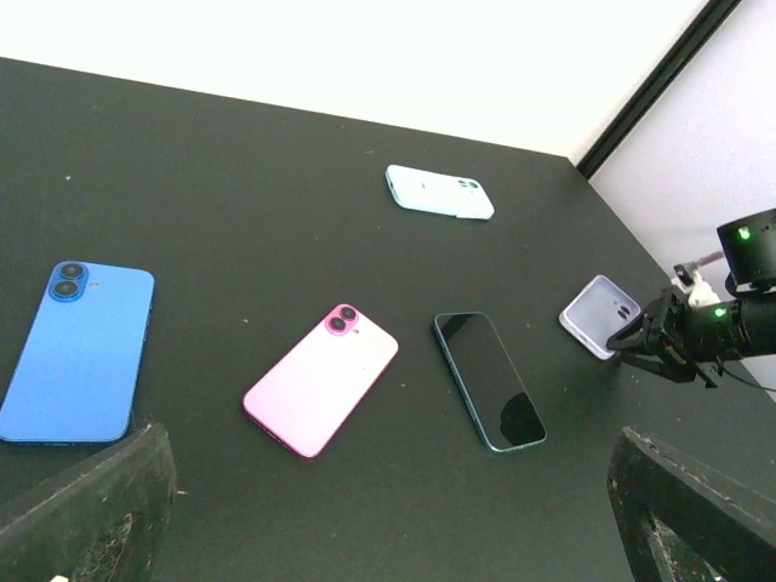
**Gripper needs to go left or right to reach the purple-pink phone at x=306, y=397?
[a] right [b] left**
[b]

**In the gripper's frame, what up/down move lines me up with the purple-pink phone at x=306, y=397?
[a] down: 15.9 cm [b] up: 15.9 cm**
[a]

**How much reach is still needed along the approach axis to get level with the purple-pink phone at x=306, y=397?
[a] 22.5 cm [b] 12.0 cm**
[a]

